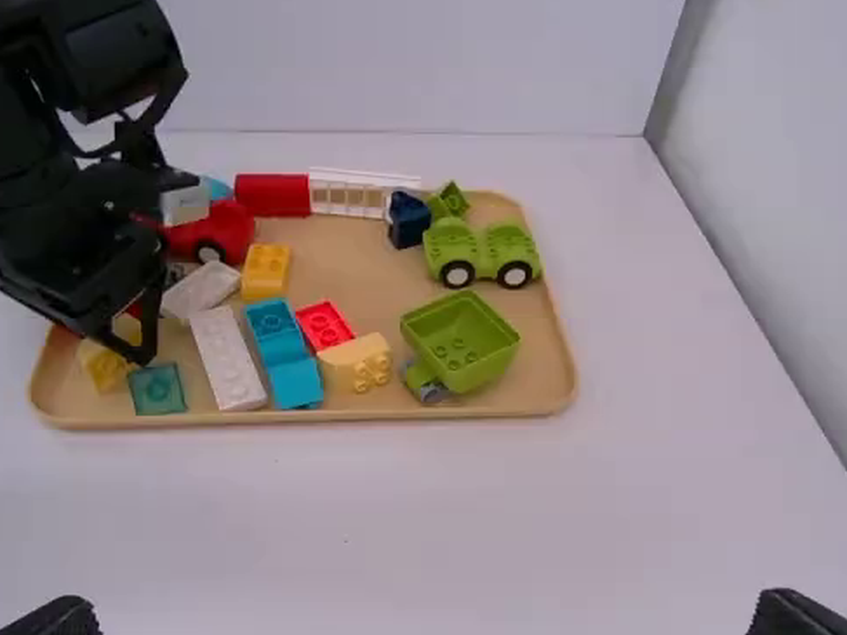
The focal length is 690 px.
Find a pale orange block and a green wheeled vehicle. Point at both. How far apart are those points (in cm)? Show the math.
Pale orange block: pixel (355, 362), depth ≈ 45.8 cm
Green wheeled vehicle: pixel (486, 251), depth ≈ 56.7 cm
Offset across the image ≈ 13.6 cm
Depth offset = 56.7 - 45.8 = 10.9 cm
Distance = sqrt(offset across the image^2 + depth offset^2) = sqrt(13.6^2 + 10.9^2) = 17.4 cm
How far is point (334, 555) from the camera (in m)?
0.402
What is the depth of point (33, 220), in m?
0.354
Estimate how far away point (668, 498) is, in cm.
44.8
